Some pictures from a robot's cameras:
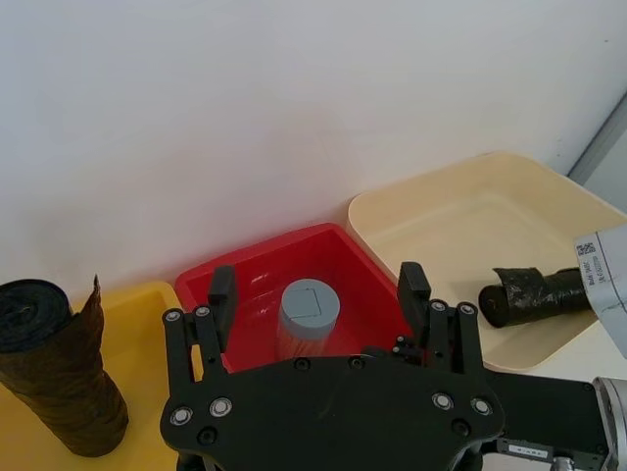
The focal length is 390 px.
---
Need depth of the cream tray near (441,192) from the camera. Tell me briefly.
571 millimetres from the camera.

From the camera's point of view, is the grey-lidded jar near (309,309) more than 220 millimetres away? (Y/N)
Y

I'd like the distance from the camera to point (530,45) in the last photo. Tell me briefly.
Approximately 478 millimetres.

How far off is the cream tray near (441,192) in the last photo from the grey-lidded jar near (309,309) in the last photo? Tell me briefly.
Around 340 millimetres, point to point.

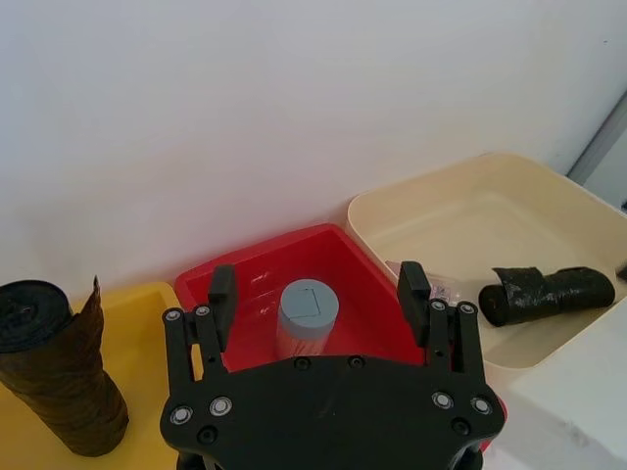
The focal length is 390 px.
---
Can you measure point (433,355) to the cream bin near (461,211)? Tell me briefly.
Around 517 millimetres, point to point.

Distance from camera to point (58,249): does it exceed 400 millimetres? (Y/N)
N

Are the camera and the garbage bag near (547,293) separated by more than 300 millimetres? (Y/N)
Y

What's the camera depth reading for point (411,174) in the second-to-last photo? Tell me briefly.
It's about 511 millimetres away.

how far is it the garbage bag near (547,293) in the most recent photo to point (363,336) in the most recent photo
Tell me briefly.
229 millimetres or so.

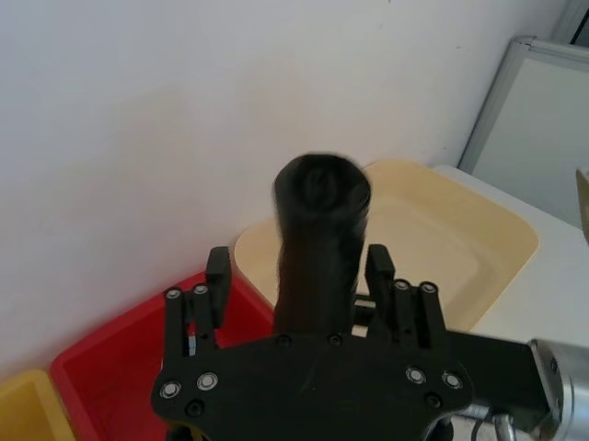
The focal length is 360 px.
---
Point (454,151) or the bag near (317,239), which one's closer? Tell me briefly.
Should be the bag near (317,239).

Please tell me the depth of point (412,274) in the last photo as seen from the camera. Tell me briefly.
It's 527 millimetres away.

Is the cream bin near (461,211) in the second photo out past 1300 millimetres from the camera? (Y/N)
N

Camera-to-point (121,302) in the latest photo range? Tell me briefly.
It's 364 millimetres away.

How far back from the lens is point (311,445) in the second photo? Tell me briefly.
About 94 millimetres from the camera.

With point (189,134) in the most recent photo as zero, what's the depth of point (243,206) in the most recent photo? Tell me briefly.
About 104 millimetres further away.

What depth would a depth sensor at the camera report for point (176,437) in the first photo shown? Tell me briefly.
Close to 98 millimetres.

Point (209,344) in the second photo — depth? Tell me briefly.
140 millimetres, roughly.

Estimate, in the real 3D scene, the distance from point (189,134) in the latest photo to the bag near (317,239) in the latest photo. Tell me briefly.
It's about 221 millimetres.

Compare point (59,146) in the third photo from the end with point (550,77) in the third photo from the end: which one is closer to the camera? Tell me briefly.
Point (59,146) in the third photo from the end, it seems.

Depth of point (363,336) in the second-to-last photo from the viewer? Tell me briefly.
Looks like 409 millimetres.

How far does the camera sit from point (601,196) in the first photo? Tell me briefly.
About 871 millimetres from the camera.

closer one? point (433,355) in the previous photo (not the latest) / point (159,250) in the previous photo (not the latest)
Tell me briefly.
Going with point (433,355) in the previous photo (not the latest).

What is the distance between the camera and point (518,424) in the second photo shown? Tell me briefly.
Roughly 373 millimetres from the viewpoint.

